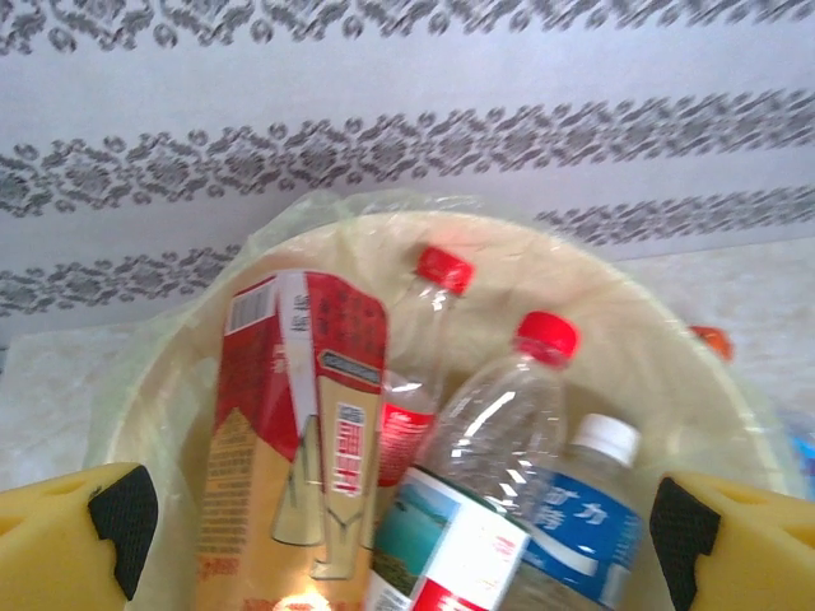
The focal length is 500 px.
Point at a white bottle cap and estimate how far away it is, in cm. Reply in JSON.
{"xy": [604, 433], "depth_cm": 26.9}
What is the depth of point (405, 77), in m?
0.373
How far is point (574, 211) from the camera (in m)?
0.546
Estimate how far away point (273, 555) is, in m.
0.170
